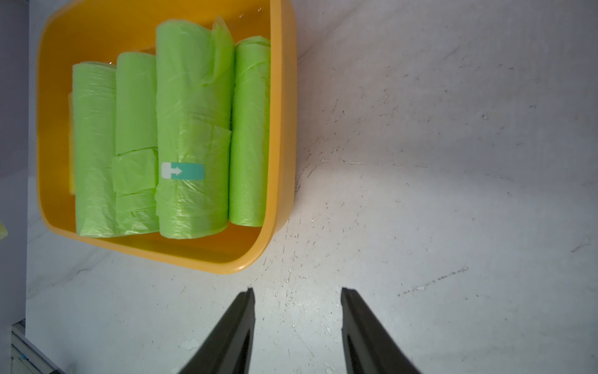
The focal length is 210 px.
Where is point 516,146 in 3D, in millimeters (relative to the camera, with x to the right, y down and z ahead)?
(154, -23, 146)

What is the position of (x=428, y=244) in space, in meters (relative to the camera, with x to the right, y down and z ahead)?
(0.105, 0.045, 0.166)

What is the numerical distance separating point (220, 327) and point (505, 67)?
22.7 cm

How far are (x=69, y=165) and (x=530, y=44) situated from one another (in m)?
0.49

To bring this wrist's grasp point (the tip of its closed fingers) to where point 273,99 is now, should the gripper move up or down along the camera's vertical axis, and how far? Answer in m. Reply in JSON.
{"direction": "up", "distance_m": 0.100}

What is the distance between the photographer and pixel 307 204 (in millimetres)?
204

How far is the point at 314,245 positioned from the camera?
20.2 cm

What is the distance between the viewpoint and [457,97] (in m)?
0.16

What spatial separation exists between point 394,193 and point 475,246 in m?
0.07

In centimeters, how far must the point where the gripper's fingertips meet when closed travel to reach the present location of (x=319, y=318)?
12.8

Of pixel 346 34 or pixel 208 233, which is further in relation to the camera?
pixel 346 34

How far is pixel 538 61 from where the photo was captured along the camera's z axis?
0.469 ft

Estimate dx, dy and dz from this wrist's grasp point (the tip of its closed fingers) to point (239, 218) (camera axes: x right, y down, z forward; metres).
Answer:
(-0.042, -0.026, 0.061)

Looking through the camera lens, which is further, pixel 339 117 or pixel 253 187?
pixel 339 117

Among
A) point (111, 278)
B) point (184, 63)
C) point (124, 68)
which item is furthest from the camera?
point (111, 278)

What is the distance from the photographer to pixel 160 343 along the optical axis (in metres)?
0.29

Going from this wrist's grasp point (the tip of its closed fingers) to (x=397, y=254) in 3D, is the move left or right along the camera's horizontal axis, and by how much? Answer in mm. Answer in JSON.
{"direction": "right", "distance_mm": 84}

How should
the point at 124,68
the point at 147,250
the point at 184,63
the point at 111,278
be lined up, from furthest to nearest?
1. the point at 111,278
2. the point at 147,250
3. the point at 124,68
4. the point at 184,63

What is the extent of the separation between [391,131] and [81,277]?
531 mm

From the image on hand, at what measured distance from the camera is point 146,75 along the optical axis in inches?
6.01

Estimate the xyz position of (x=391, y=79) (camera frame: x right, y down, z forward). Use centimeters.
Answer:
(8.0, -8.1, 17.5)

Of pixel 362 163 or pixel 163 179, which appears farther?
pixel 362 163

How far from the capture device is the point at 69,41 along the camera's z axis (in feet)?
0.88

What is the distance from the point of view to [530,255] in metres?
0.14

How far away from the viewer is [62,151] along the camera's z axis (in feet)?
0.92

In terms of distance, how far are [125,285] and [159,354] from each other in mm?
108

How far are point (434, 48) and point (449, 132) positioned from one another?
0.205ft
